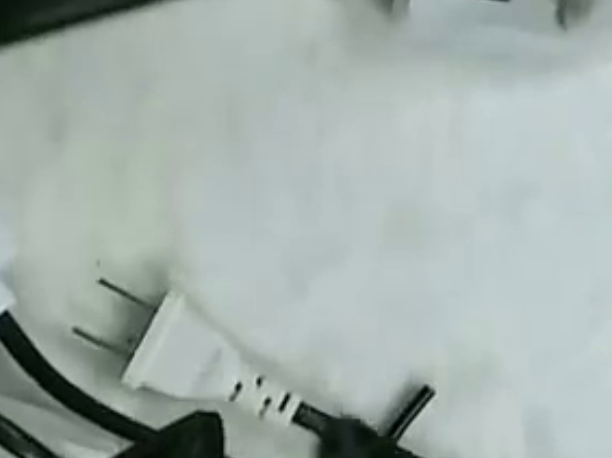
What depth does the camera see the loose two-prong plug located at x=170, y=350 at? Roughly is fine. I'd say 22 cm.
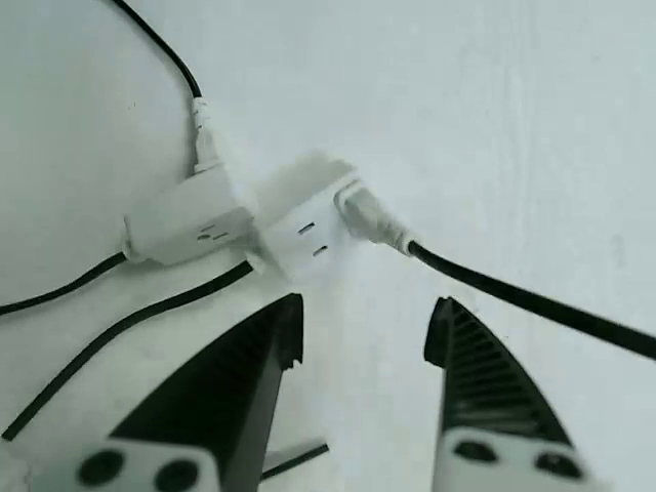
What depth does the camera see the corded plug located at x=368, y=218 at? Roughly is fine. I'd say 19 cm.
